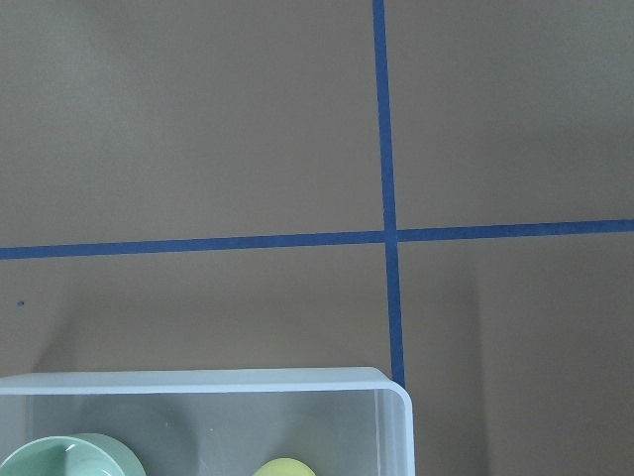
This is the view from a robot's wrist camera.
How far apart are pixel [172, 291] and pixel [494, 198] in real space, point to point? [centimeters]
27.8
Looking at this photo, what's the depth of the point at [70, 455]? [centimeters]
38.2
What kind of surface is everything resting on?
A plain grey-brown surface with blue lines
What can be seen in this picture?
A pale bin or tray holding a light green round container and a yellow-green rounded object, on a surface marked with blue lines.
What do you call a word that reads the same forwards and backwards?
A palindrome
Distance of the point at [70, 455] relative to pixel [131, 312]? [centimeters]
12.7
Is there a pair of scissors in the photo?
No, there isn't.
